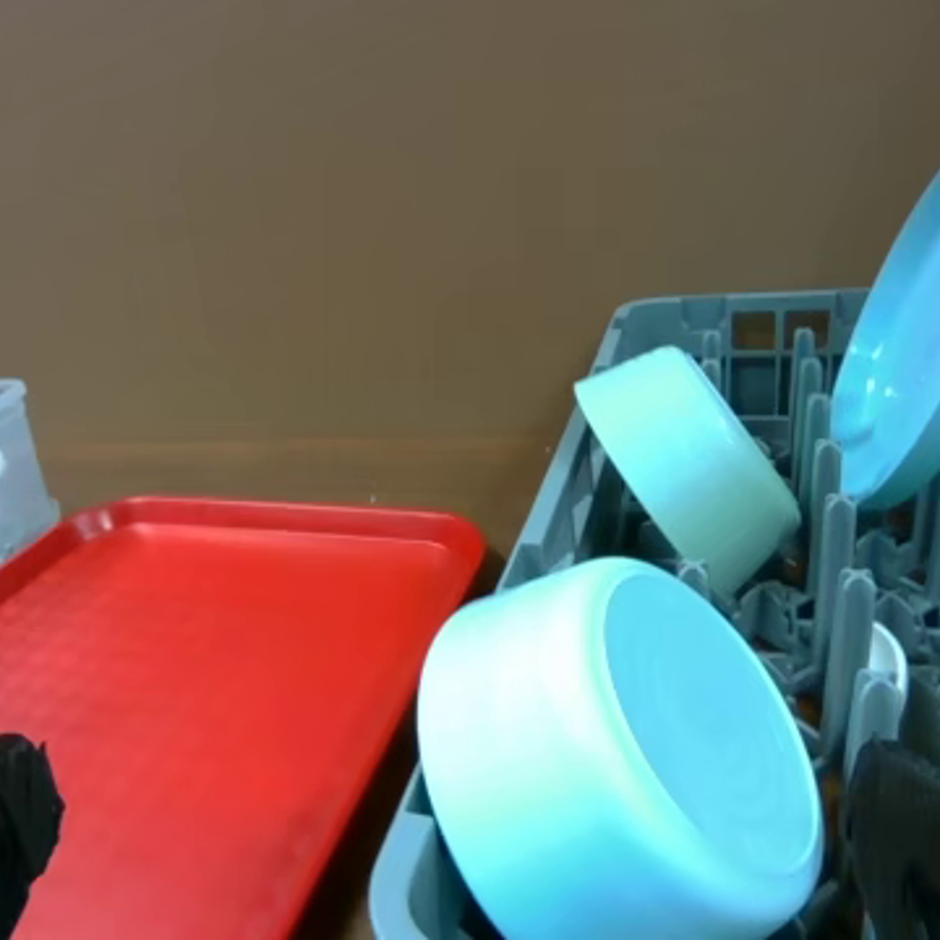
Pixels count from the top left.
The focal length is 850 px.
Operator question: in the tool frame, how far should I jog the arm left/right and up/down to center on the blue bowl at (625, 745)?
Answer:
Right by 3.9 cm, down by 6.2 cm
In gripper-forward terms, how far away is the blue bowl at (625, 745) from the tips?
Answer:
7.3 cm
